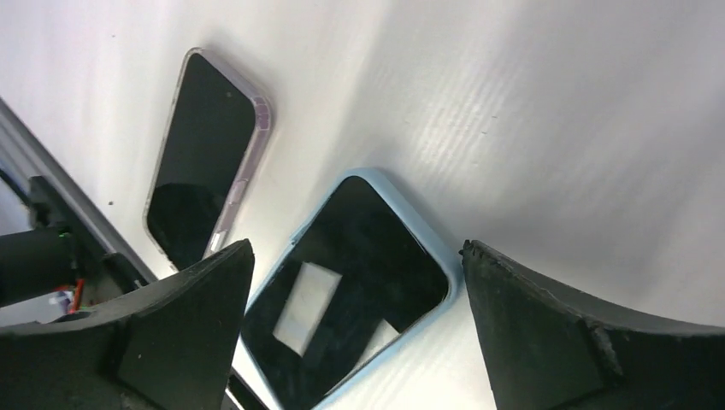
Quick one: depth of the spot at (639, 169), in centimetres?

Approximately 12.1 cm.

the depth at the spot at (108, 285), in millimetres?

I'd say 327 mm.

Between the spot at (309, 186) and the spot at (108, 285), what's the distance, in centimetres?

Best guess: 25.0 cm.

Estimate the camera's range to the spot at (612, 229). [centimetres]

The camera is 12.8 cm from the spot at (612, 229).

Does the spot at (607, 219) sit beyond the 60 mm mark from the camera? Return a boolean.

true

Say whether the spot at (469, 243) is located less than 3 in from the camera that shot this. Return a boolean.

false

